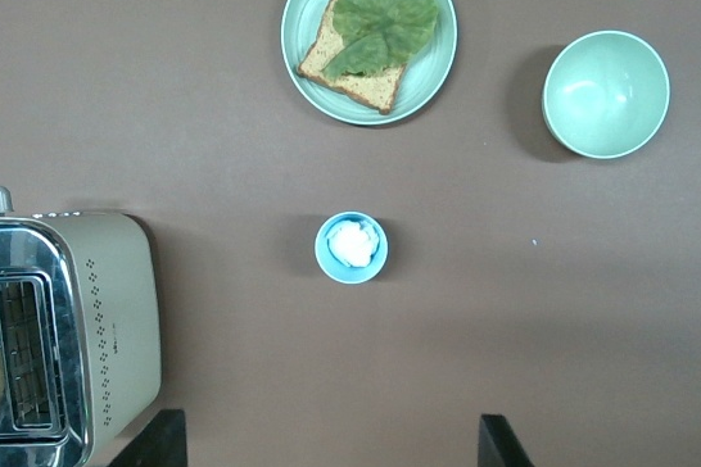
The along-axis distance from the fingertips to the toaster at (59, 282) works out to 28.0 centimeters.
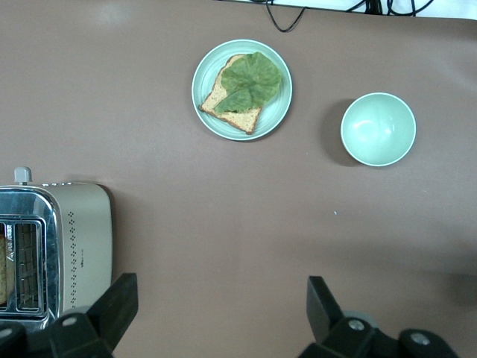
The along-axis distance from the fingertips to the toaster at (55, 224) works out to 27.8 centimeters.
